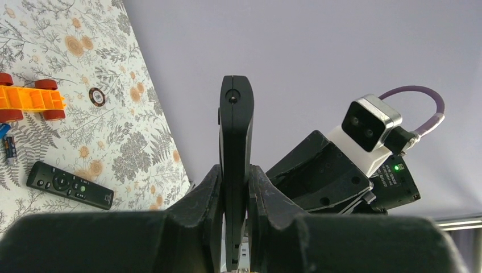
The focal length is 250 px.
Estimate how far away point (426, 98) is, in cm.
67.0
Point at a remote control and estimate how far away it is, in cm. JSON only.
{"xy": [49, 179], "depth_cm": 36.1}
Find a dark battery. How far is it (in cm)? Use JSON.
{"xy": [9, 140], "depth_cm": 32.5}
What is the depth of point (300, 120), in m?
0.75
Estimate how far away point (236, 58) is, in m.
0.71
